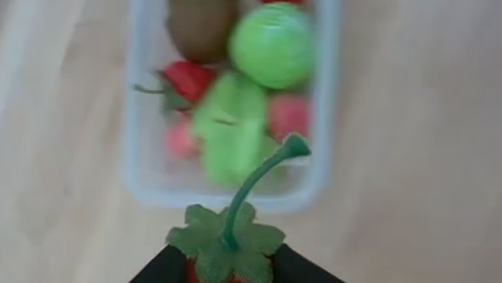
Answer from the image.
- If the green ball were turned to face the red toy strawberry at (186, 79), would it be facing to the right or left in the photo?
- Left
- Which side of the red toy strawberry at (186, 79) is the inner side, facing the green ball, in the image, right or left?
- Right
